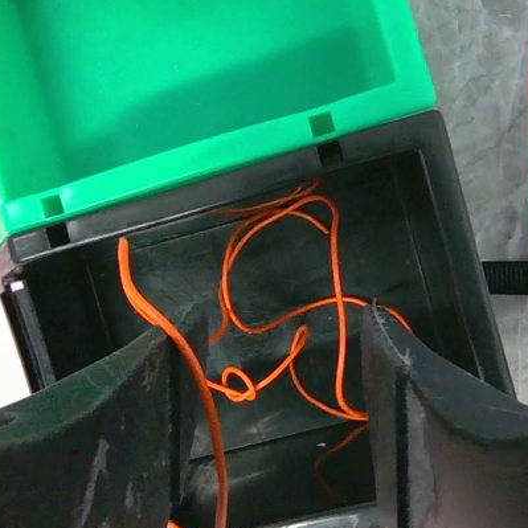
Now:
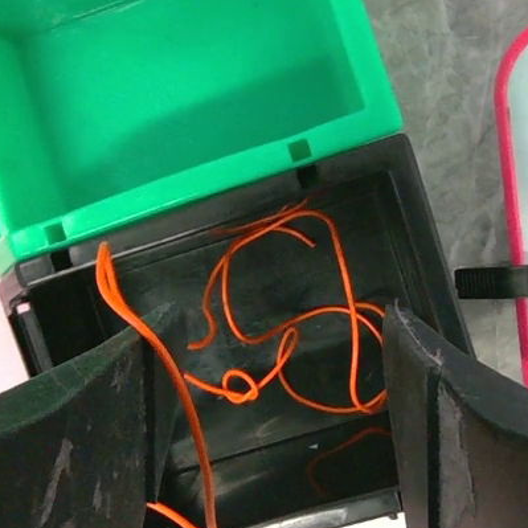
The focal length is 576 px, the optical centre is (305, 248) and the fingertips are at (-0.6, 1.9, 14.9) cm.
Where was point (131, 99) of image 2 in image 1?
[140, 68]
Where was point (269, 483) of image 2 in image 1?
[272, 482]
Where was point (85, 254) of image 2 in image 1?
[84, 230]
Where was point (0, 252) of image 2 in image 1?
out of view
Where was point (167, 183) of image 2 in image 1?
[175, 155]
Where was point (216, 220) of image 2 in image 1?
[226, 198]
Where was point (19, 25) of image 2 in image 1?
out of view
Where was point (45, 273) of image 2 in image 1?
[40, 248]
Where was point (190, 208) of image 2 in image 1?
[199, 184]
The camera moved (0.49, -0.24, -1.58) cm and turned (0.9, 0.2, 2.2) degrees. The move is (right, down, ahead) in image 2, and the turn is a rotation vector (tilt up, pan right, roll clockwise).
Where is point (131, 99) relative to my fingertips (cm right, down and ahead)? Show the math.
Match in image 1: (140, 68)
Lens distortion: small
Without the rotation = (140, 68) rotated by (-0.9, -0.2, -2.2) degrees = (132, 84)
Disparity in y = 84 - 99 = -15 px
Pixels from centre = 84 - 248 = -164 px
Depth = (focal length * move down - pixels from centre * move ahead) / disparity = (576 * (-0.24) - (-164) * (-1.58)) / (-15) = (-138.24 - 259.12) / (-15) = -397.36 / (-15) = 26.5 cm
Right of the camera = (x - centre x) * depth / focal length = (131 - 305) * 26.5 / 576 = -8.0 cm
Down from the camera = (y - centre y) * depth / focal length = (99 - 248) * 26.5 / 576 = -6.9 cm
Offset = (right, down, depth) - fingertips = (-8.0, -6.9, 26.5) - (-0.6, 1.9, 14.9) = (-7.4, -8.8, 11.6) cm
Between the fingers? no
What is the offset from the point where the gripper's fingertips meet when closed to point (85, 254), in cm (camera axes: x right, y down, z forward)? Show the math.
Match in image 1: (84, 230)
Lens distortion: small
Without the rotation = (84, 230) rotated by (-0.9, -0.2, -2.2) degrees = (81, 248)
Disparity in y = 248 - 254 = -6 px, too small to triangulate
Depth ~ 19.5 cm
Right of the camera = (x - centre x) * depth / focal length = (85 - 305) * 19.5 / 576 = -7.4 cm
Down from the camera = (y - centre y) * depth / focal length = (254 - 248) * 19.5 / 576 = 0.2 cm
Offset = (right, down, depth) - fingertips = (-7.4, 0.2, 19.5) - (-0.6, 1.9, 14.9) = (-6.8, -1.7, 4.6) cm
Between the fingers? no
